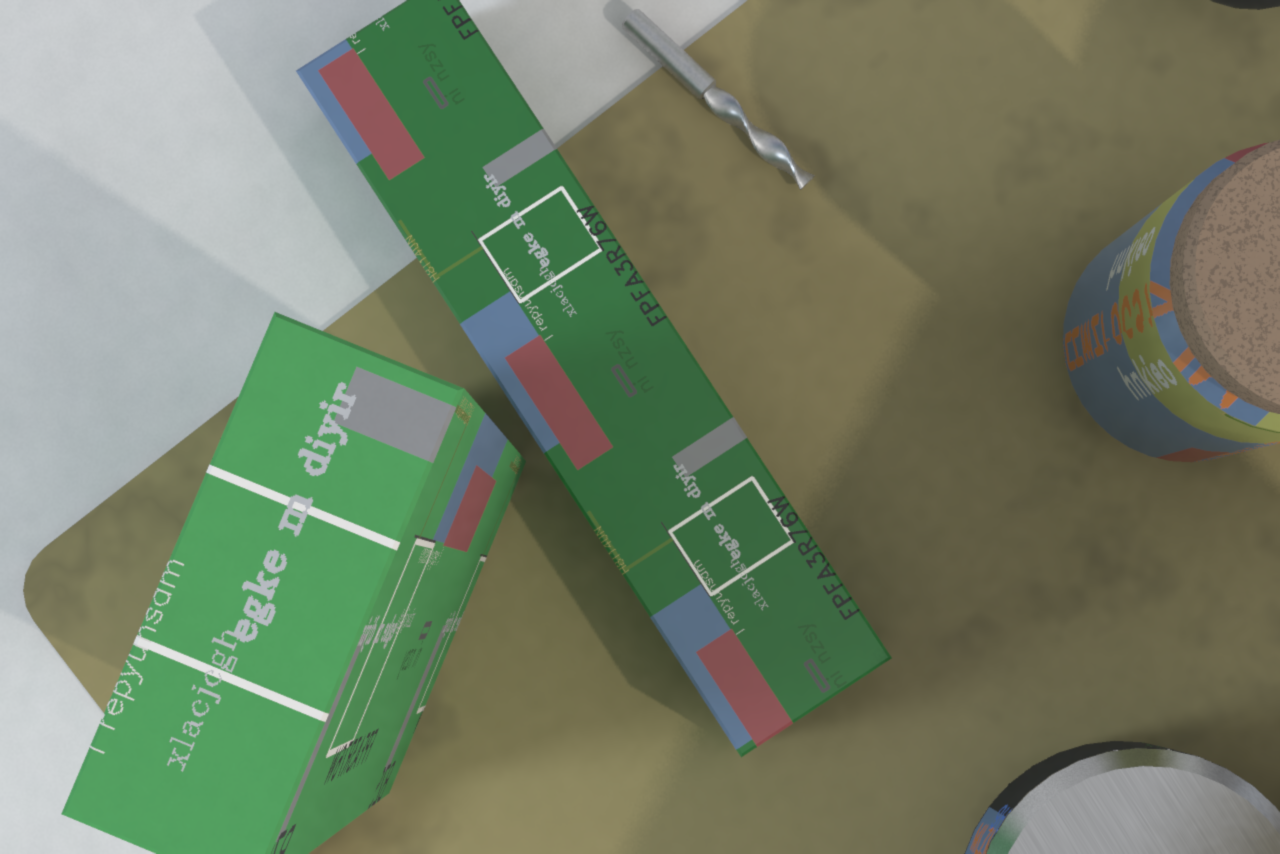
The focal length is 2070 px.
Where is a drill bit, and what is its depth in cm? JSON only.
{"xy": [710, 92], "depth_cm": 54.5}
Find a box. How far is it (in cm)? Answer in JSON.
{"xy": [300, 606], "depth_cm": 35.3}
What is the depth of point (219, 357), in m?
0.546
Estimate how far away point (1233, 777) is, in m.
0.503
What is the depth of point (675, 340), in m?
0.507
